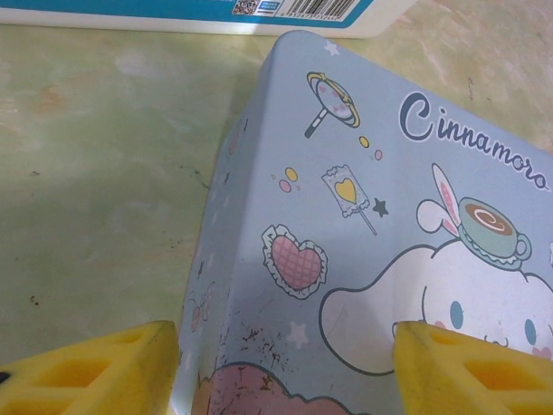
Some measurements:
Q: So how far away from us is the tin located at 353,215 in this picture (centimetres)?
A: About 10.2 centimetres.
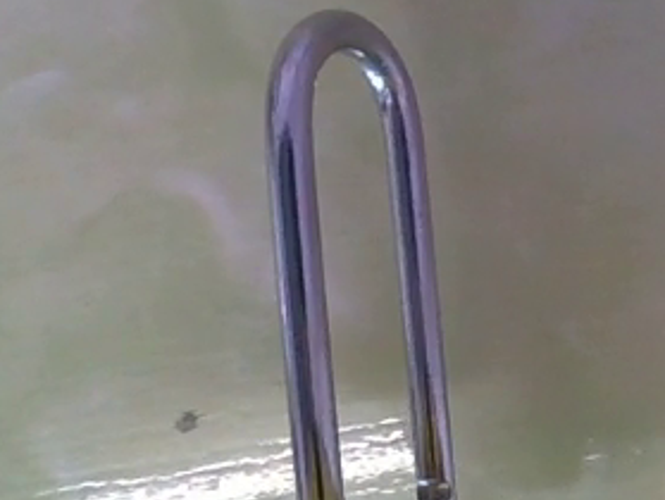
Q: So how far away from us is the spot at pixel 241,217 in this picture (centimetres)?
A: About 11.3 centimetres.
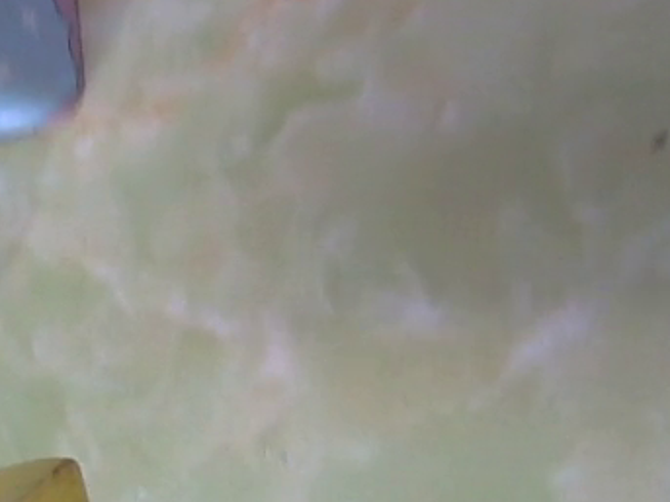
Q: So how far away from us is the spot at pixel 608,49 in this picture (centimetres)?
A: About 15.6 centimetres.
